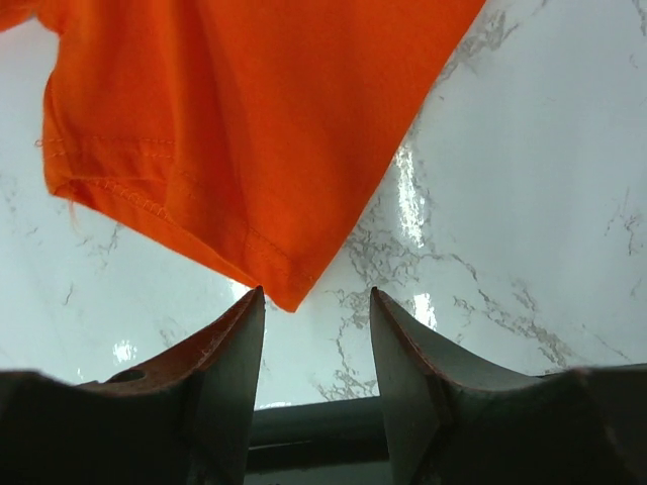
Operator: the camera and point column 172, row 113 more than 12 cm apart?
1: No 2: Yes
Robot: 2
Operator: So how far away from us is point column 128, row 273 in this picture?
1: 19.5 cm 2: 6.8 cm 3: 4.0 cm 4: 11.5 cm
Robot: 1
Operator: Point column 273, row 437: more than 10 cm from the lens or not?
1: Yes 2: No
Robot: 1
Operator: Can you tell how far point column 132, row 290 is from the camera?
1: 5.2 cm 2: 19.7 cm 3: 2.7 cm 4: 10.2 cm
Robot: 2
